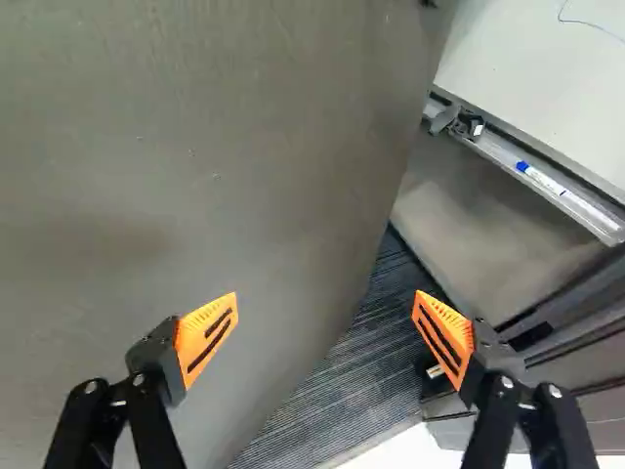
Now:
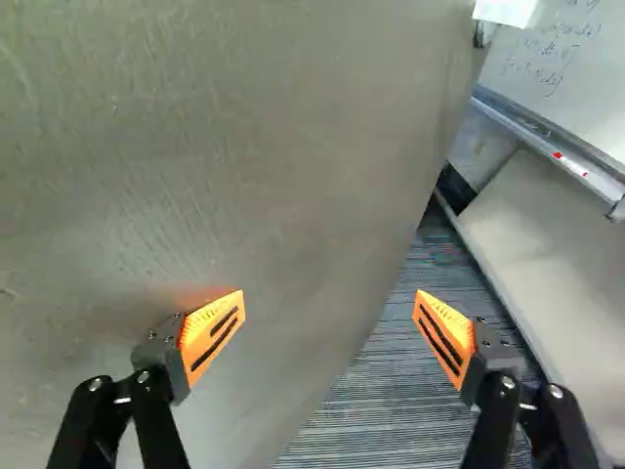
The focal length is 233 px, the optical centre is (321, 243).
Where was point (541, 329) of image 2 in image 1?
[426, 243]
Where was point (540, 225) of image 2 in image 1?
[410, 158]
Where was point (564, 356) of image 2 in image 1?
[443, 257]
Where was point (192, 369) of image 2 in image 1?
on the gripper
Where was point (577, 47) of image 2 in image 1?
out of view
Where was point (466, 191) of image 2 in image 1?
hidden
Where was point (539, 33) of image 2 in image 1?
out of view
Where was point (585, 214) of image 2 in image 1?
[435, 140]
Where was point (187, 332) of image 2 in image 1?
moved
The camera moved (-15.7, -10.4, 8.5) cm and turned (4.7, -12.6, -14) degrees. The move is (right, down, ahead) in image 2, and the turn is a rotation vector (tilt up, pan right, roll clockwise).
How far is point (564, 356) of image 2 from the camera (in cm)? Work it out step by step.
In image 1: (443, 257)
Lens distortion: too large to triangulate
Depth ≈ 81.9 cm
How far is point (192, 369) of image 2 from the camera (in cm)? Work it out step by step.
In image 1: it moves with the camera, so can't triangulate
Depth ≈ 12.7 cm
